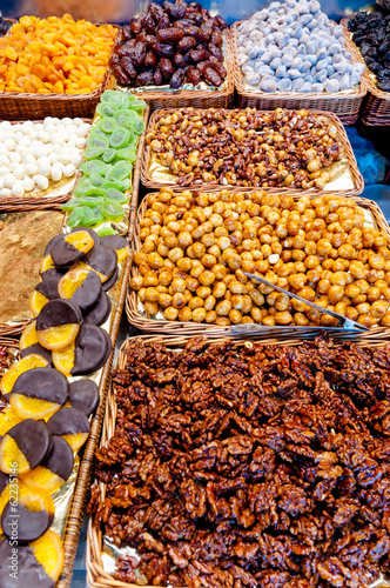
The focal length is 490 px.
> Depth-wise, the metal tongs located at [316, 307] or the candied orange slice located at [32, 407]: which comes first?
the candied orange slice
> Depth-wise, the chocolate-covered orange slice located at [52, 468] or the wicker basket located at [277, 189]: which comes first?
the chocolate-covered orange slice
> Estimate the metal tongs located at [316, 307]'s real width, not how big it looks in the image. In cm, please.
3.6cm
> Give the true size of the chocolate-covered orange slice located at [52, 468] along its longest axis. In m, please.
0.062m
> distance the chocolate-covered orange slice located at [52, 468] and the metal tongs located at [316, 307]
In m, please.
0.427m
